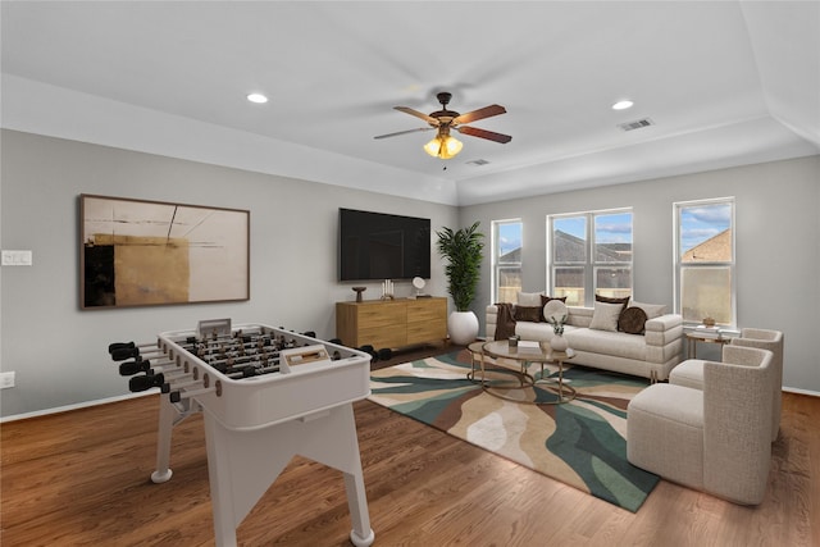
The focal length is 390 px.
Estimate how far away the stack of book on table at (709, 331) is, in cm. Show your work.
Edges: (695, 330), (720, 333)
True size: about 27.8 cm
Size in pixels = sqrt((720 - 695)^2 + (333 - 330)^2) = 25 px
Depth = focal length * true size / size in pixels = 390 * 27.8 / 25 = 433.7 cm
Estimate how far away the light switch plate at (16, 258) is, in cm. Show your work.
Edges: (0, 257), (32, 257)
True size: about 28.0 cm
Size in pixels = 32 - 0 = 32 px
Depth = focal length * true size / size in pixels = 390 * 28.0 / 32 = 341.2 cm
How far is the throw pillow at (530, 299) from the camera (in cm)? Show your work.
Edges: (517, 298), (541, 300)
True size: about 37.8 cm
Size in pixels = sqrt((541 - 517)^2 + (300 - 298)^2) = 24 px
Depth = focal length * true size / size in pixels = 390 * 37.8 / 24 = 614.2 cm
